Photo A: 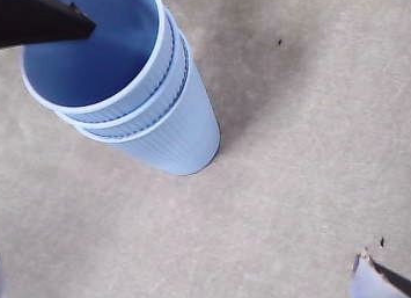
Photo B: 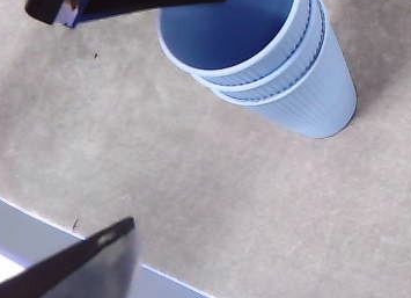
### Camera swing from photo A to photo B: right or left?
left

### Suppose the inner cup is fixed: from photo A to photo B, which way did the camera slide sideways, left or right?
left

